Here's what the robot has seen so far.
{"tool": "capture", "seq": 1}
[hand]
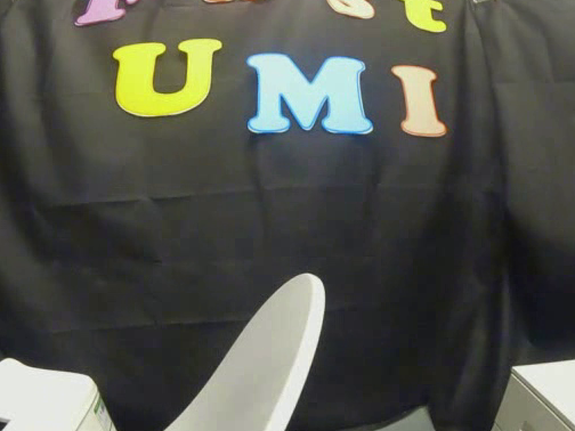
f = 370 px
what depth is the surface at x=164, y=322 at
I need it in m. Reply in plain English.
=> It's about 0.973m away.
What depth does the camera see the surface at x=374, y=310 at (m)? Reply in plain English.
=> The surface at x=374, y=310 sits about 1.116m away.
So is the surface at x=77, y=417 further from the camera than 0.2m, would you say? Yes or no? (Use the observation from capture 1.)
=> Yes.
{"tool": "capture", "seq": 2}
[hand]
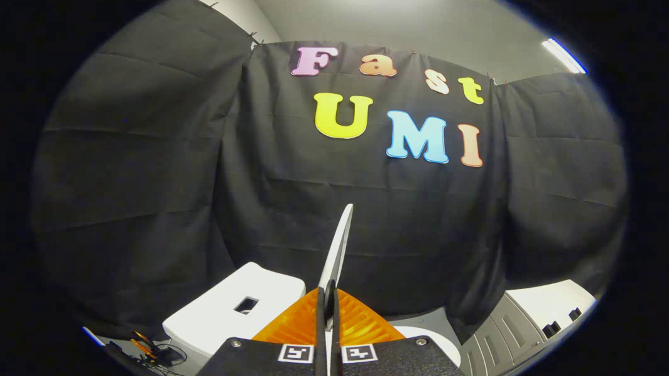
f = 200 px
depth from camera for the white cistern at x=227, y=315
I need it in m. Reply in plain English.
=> About 0.265m.
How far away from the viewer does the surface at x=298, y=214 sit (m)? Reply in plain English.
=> Around 1.027m.
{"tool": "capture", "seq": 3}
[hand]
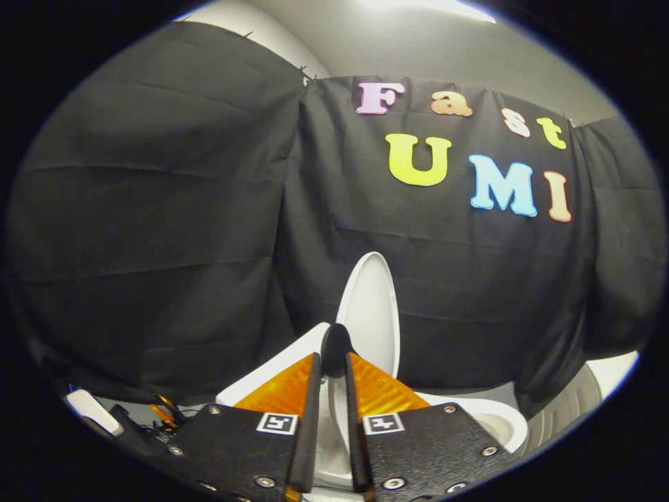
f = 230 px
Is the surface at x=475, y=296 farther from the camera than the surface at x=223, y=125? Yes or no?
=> Yes.
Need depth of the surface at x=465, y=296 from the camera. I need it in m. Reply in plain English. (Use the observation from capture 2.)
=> I'd estimate 1.045m.
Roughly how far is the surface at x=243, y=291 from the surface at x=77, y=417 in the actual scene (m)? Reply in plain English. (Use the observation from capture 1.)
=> It comes to 0.703m.
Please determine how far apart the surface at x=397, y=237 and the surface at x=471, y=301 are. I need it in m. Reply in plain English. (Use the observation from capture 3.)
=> ~0.488m
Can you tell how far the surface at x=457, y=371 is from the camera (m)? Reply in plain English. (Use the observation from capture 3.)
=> Close to 0.914m.
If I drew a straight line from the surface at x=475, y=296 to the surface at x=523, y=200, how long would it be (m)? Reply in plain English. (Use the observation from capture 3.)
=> Approximately 0.594m.
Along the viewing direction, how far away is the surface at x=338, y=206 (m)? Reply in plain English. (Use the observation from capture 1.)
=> Roughly 1.091m from the viewpoint.
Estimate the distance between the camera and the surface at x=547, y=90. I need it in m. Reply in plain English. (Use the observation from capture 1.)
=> About 0.942m.
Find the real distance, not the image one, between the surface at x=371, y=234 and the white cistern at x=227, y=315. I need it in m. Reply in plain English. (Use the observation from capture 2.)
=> approx 0.854m
